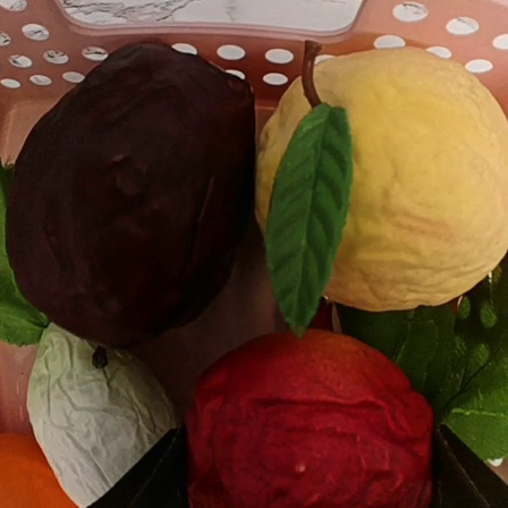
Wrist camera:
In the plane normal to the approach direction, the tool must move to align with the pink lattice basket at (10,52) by ninety-six millimetres left and one hundred nine millimetres up.
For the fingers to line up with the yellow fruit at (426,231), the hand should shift twenty-four millimetres right.
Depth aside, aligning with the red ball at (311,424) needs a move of zero millimetres right and twenty-seven millimetres up.
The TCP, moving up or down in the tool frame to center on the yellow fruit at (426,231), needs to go fifty-nine millimetres up.
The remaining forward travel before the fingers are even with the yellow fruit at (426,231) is eight millimetres.
